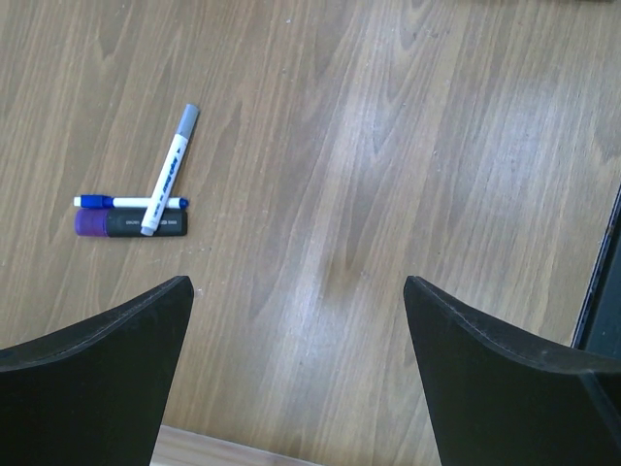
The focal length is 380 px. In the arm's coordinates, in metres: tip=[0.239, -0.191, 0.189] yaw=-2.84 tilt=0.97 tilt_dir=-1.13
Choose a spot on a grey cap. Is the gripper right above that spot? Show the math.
Grey cap: at (190, 114)
Where the gripper would land: (347, 275)
Gap right in the image: about -0.138 m
Gap up in the image: about 0.146 m
Image right, in the arm's axes = (cos(yaw), sin(yaw)) = (cos(-2.84), sin(-2.84)) = (-0.955, -0.297)
Image up, in the arm's axes = (-sin(yaw), cos(yaw)) = (0.297, -0.955)
Move = gap right * image right + gap up * image up = -0.138 * (-0.955, -0.297) + 0.146 * (0.297, -0.955) = (0.175, -0.098) m
Target = tip + move = (0.239, -0.191) + (0.175, -0.098) = (0.414, -0.289) m
Length of the move = sqrt(0.175^2 + (-0.098)^2) = 0.201 m
Lined up (within 0.02 m)? 0.201 >= 0.02, so no
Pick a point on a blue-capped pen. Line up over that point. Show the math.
Blue-capped pen: at (87, 201)
Where the gripper would land: (347, 275)
Gap right in the image: about -0.240 m
Gap up in the image: about 0.069 m
Image right, in the arm's axes = (cos(yaw), sin(yaw)) = (cos(-2.84), sin(-2.84)) = (-0.955, -0.297)
Image up, in the arm's axes = (-sin(yaw), cos(yaw)) = (0.297, -0.955)
Move = gap right * image right + gap up * image up = -0.240 * (-0.955, -0.297) + 0.069 * (0.297, -0.955) = (0.250, 0.005) m
Target = tip + move = (0.239, -0.191) + (0.250, 0.005) = (0.489, -0.186) m
Length of the move = sqrt(0.250^2 + 0.005^2) = 0.250 m
Already lined up (within 0.02 m)? 0.250 >= 0.02, so no
